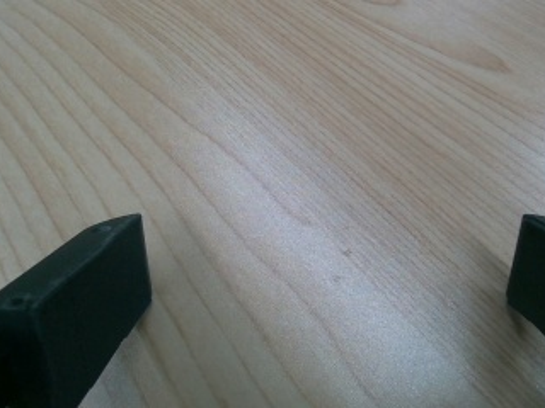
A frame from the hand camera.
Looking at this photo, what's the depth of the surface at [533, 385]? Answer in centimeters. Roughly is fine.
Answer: 8 cm.
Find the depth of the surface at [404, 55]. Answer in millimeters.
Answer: 132 mm.
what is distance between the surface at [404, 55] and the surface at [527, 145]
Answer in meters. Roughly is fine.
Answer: 0.05 m.
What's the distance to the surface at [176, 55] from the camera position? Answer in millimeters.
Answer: 138 mm.
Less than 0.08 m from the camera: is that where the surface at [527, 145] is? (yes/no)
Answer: No.
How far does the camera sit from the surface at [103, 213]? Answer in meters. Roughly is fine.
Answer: 0.11 m.
